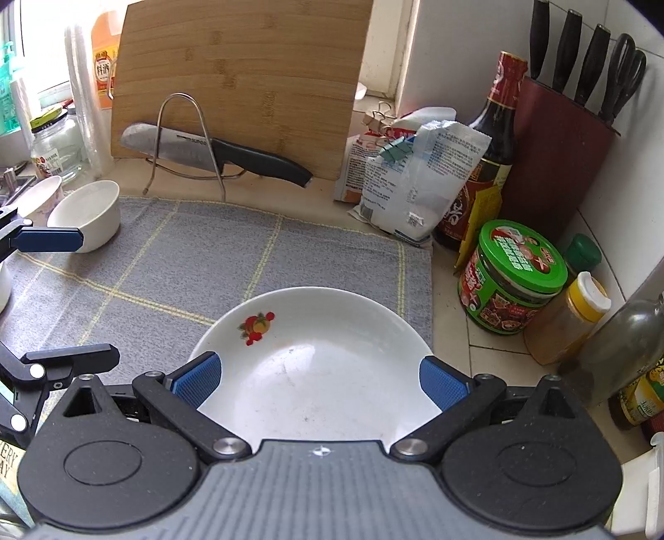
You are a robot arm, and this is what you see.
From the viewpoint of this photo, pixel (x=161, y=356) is 24 cm away.
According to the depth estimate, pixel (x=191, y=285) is 29 cm from the camera.
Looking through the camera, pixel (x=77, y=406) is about 6 cm away.
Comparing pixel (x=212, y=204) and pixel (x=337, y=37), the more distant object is pixel (x=212, y=204).
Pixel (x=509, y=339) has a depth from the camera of 28 cm.
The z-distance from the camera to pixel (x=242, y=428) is 19 cm.
